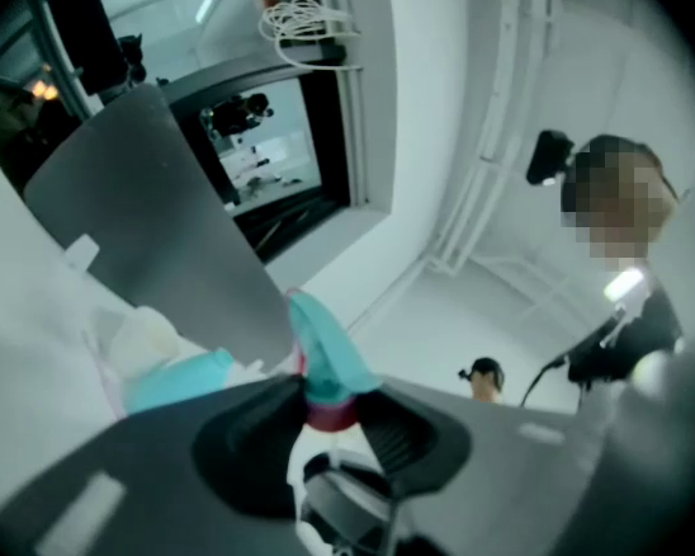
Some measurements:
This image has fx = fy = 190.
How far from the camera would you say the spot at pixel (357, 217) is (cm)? 105.3 cm.
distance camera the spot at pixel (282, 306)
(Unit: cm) 50.0 cm.
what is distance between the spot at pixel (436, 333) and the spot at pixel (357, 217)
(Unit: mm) 1679 mm.
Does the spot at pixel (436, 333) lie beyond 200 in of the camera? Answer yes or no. No.
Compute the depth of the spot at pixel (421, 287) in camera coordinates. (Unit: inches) 94.3 in.
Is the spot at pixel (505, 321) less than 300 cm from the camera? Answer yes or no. Yes.
